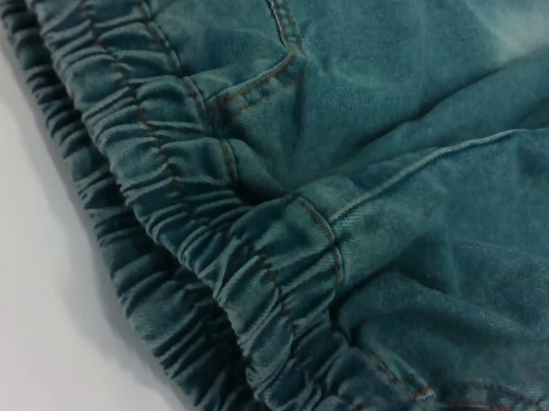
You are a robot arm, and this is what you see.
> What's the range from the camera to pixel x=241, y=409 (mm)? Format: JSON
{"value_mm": 201}
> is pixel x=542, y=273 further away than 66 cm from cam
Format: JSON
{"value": false}
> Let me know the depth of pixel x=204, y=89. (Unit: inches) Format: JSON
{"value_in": 9.0}
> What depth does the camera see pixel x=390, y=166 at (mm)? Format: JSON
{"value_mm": 248}
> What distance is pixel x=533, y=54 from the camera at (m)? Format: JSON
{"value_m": 0.348}
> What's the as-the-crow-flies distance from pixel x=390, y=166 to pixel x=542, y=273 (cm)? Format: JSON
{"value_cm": 8.9}
